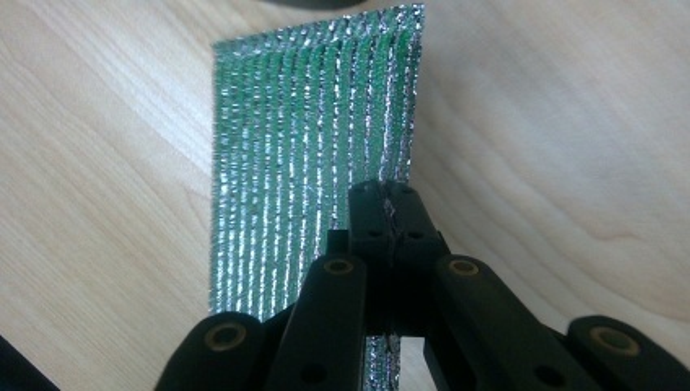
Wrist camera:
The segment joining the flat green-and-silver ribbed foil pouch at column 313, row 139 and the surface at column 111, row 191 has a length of four inches.
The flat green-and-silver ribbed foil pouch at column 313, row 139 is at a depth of five inches.
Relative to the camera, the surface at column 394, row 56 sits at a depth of four inches.
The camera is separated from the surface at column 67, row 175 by seven inches.
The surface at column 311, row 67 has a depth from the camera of five inches.
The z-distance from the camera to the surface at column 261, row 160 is five inches.
